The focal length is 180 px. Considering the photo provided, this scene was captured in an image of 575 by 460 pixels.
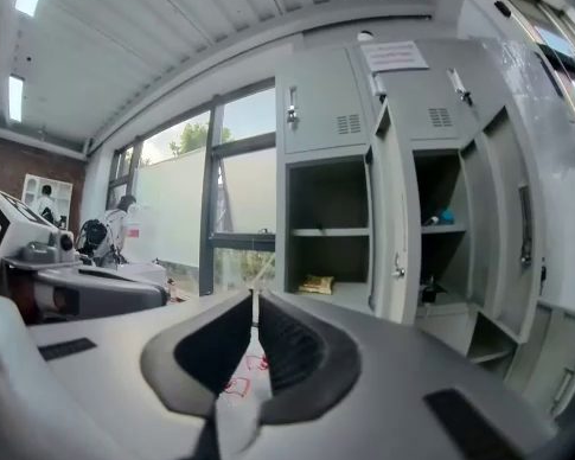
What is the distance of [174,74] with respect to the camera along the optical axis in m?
1.176

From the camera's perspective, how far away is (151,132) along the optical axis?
1.809 metres

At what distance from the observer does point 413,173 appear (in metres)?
0.233

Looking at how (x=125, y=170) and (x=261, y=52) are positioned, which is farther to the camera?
(x=125, y=170)

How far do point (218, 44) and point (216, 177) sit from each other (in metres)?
1.286

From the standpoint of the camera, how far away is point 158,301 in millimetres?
119

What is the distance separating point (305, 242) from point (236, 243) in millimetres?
865

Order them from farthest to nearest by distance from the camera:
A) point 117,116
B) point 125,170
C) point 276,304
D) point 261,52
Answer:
point 125,170
point 117,116
point 261,52
point 276,304

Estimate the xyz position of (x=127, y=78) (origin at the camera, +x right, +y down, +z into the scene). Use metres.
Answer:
(-1.818, -1.714, 1.104)

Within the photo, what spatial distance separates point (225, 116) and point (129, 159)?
1939 millimetres

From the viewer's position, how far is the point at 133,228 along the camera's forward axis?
3.247 feet

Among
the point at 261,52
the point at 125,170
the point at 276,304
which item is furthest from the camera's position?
the point at 125,170

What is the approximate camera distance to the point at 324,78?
1.608 ft

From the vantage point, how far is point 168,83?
1.213 m

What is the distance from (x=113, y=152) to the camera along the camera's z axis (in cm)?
205.7

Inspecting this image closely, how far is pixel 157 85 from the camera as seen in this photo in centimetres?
126.2

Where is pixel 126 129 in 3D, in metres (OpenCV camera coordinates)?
(-2.270, -1.368, 1.660)

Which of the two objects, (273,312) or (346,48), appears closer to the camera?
(273,312)

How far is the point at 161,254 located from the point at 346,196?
6.479 ft

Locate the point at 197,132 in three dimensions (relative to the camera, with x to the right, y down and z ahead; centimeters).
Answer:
(-95.5, -104.3, 158.1)

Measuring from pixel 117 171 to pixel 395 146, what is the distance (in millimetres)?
3665

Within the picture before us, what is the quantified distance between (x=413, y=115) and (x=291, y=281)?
24.77 inches

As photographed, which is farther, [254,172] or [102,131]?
[102,131]
